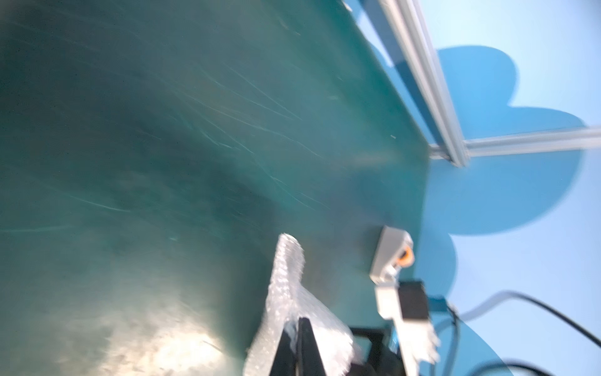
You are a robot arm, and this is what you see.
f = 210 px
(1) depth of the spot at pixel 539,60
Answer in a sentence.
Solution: The camera depth at the spot at pixel 539,60 is 37 cm.
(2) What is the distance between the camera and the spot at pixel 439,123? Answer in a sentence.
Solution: The spot at pixel 439,123 has a depth from the camera of 46 cm.
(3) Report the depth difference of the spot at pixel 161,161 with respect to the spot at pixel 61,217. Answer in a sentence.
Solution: Subtracting the depth of the spot at pixel 61,217 from that of the spot at pixel 161,161 gives 3 cm.
